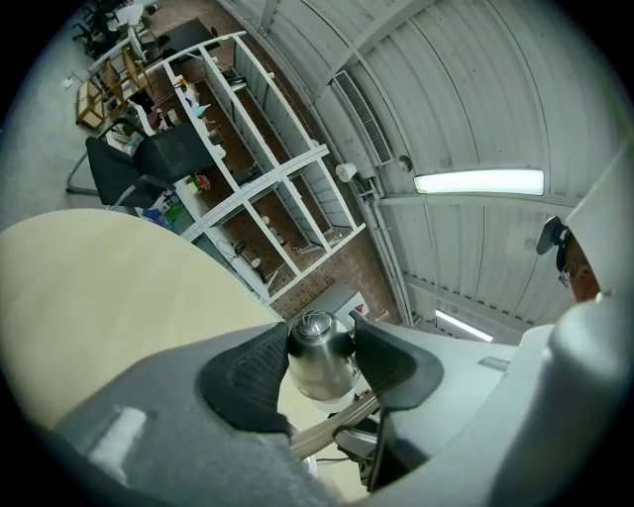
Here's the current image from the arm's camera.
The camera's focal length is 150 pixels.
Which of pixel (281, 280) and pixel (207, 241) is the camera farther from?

Pixel (281, 280)

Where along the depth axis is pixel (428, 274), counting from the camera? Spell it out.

Eight feet

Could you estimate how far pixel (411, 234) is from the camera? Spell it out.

Seven feet

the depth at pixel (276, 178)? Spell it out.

Four feet

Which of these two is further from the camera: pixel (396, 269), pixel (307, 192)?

Pixel (396, 269)

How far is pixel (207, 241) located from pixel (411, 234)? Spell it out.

Nine feet

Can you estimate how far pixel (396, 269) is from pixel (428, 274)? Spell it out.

Two feet

